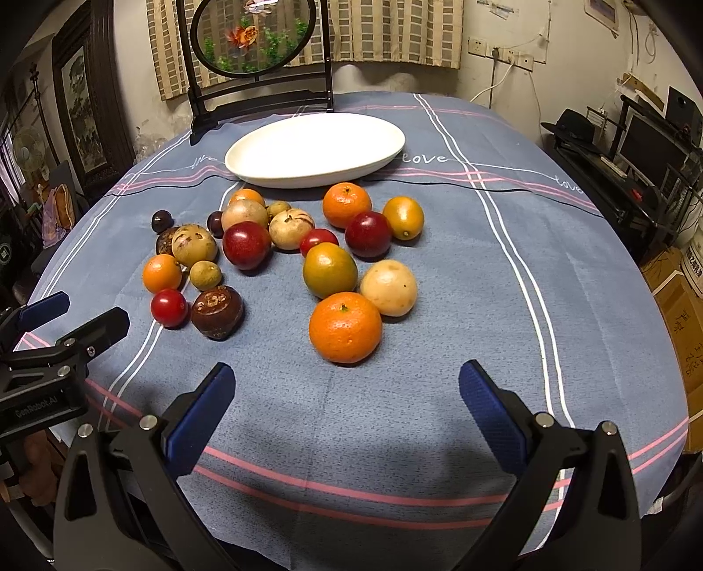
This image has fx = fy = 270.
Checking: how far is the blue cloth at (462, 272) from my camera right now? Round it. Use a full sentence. The distance between the camera and the blue cloth at (462, 272) comes out to 0.21m.
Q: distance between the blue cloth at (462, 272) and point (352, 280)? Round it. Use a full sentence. From the blue cloth at (462, 272) to point (352, 280) it is 0.09m.
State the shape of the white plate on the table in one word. Oval
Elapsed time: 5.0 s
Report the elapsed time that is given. 5.0 s
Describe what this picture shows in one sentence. A gripper reaches over a table covered with a blue cloth, where assorted round fruits in orange, red, yellow and brown sit in front of an empty white plate.
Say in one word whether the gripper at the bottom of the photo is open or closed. Open
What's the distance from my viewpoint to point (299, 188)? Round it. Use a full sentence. From the viewpoint of this photo, point (299, 188) is 0.30m away.
